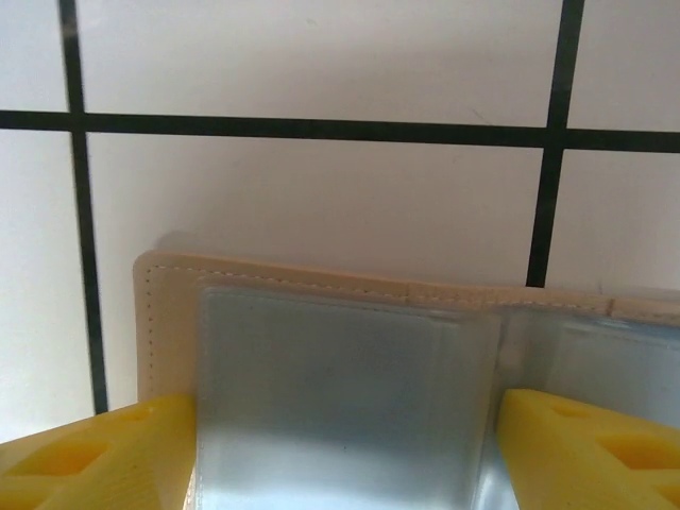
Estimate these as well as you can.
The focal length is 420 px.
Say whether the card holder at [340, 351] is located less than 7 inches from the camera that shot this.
Yes
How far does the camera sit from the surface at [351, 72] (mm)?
83 millimetres
